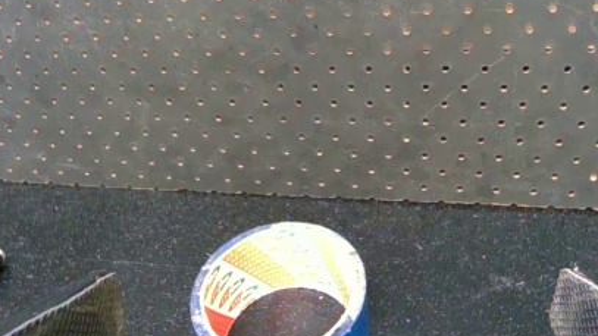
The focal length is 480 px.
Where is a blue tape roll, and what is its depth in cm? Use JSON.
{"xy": [284, 256], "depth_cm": 27.4}
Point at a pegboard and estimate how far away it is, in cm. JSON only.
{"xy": [509, 33], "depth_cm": 31.1}
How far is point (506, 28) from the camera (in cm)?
31.0
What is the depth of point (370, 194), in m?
0.369
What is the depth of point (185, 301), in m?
0.297
